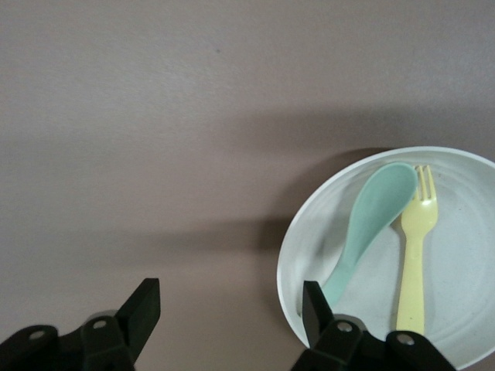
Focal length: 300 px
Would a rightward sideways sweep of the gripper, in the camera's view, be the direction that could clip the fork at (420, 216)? yes
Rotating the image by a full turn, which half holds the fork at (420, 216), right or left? right
